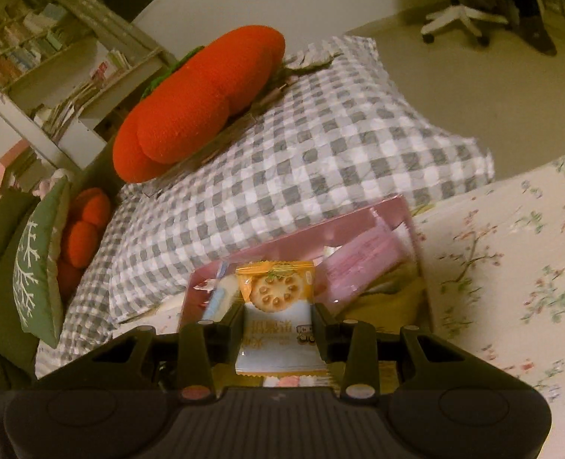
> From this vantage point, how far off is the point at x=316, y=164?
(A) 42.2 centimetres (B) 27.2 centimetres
(B)
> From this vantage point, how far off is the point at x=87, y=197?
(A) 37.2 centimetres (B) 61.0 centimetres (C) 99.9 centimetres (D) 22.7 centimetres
(B)
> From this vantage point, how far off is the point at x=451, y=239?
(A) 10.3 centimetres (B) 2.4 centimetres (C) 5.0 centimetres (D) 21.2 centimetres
(D)
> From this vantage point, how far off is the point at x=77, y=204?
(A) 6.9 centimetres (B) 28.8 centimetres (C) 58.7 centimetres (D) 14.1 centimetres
(C)
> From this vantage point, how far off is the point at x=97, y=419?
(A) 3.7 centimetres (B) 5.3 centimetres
(A)
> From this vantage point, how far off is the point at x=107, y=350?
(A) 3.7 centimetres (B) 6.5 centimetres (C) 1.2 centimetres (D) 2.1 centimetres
(B)
